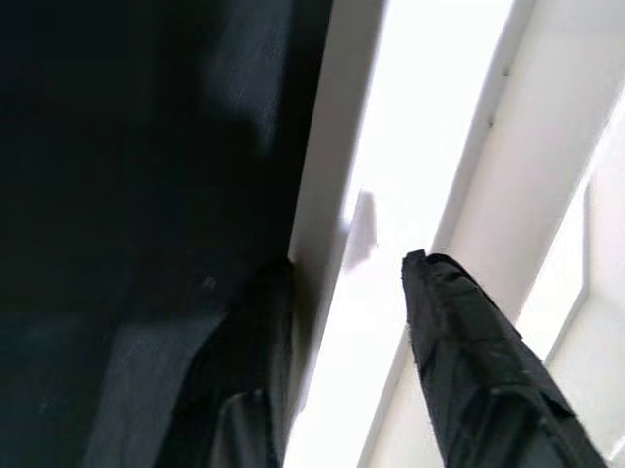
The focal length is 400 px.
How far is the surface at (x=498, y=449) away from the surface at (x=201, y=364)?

5.0 cm

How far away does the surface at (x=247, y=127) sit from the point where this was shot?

10.1 cm

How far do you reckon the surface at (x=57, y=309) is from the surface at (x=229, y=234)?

4.8 cm

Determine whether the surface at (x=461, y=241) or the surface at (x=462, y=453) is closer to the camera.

the surface at (x=462, y=453)

